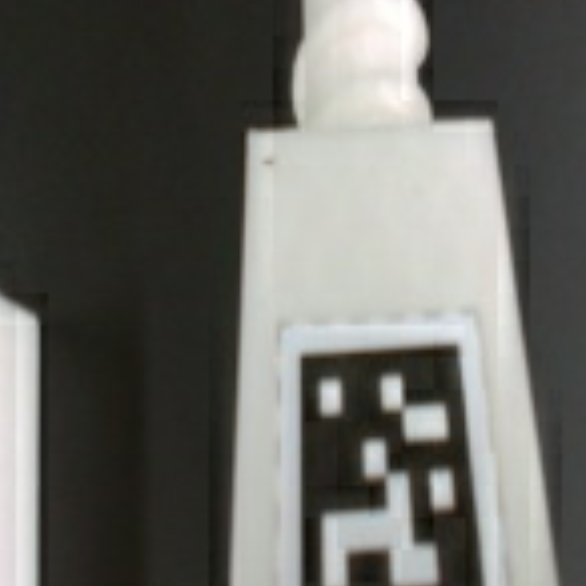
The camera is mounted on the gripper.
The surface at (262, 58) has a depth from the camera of 8 in.
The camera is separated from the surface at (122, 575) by 8 in.
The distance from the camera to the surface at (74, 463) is 8 in.
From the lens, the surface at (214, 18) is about 8 in away.
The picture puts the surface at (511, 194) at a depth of 8 in.
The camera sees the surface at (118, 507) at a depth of 8 in.
